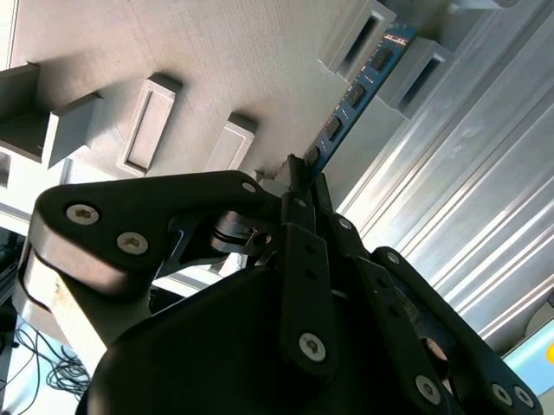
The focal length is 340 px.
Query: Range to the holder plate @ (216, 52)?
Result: Around 0.181 metres.
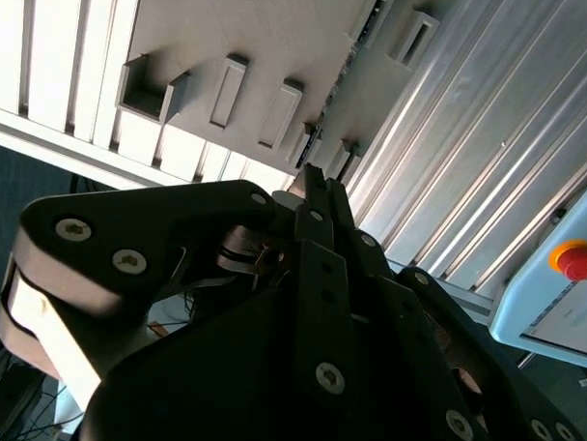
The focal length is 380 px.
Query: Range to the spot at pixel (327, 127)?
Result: Around 0.323 metres.
